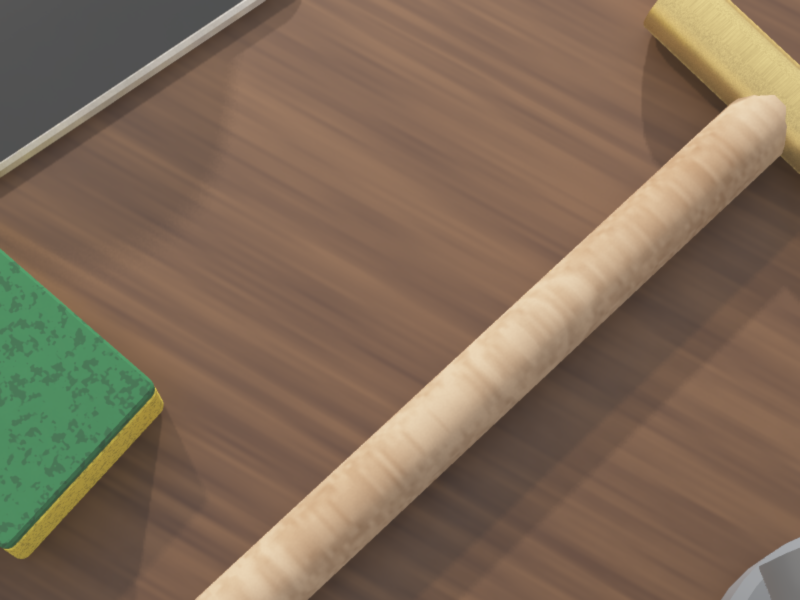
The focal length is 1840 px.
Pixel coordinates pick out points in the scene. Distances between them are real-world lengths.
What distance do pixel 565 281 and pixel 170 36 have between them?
6.56 inches

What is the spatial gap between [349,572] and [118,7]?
21.6 cm

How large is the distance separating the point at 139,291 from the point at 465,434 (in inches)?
4.94

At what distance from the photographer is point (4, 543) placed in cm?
58.2

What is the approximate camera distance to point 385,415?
62.6cm

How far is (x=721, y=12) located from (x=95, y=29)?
0.220 meters

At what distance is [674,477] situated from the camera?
24.47 inches

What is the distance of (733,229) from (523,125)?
82 millimetres

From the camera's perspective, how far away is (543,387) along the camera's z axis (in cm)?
62.9

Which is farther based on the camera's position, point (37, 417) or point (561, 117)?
point (561, 117)

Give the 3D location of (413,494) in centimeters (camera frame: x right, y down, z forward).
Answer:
(0.4, 6.3, 60.2)

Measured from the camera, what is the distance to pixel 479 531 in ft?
2.022

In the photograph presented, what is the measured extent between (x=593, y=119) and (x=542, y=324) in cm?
8.9

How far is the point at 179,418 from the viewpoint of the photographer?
625 mm

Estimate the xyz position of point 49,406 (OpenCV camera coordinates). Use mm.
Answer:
(-113, 34, 594)

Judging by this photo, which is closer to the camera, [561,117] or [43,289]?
[43,289]

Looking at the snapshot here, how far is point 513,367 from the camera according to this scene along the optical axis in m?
0.606

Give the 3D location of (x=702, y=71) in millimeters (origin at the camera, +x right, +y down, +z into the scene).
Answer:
(106, -80, 643)

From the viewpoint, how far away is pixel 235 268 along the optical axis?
640mm

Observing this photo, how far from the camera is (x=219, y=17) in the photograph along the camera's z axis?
0.656 meters
